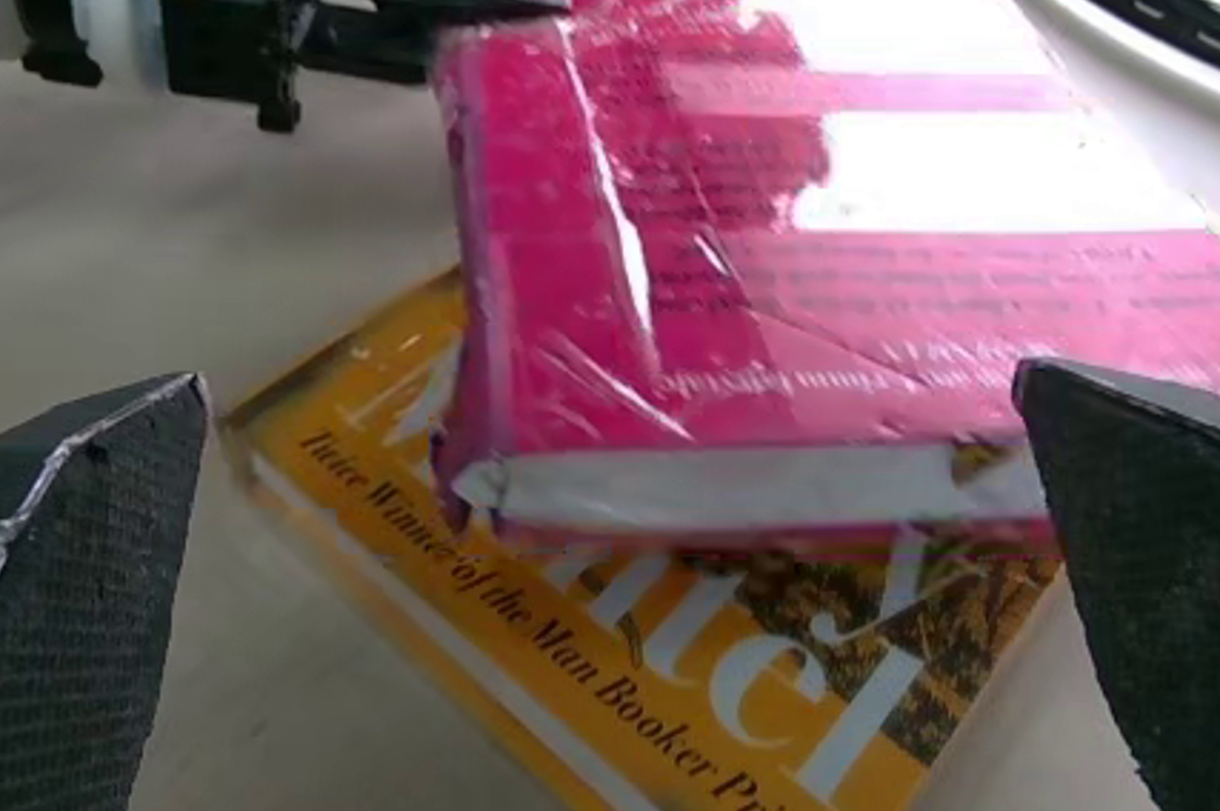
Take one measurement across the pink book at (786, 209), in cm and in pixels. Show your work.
Physical span ≈ 15.3 cm
Opposite edges: (458, 209), (1195, 209)
Span in the image = 1195 - 458 = 737 px
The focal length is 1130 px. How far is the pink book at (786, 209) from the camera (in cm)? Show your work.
Depth = focal length · physical span / span in the image = 1130 · 15.3 / 737 = 23.5 cm
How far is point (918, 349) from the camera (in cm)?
19.8
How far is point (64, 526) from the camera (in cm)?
7.4
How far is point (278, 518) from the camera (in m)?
0.237
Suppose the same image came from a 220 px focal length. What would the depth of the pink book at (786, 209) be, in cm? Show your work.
Depth = focal length · physical span / span in the image = 220 · 15.3 / 737 = 4.6 cm
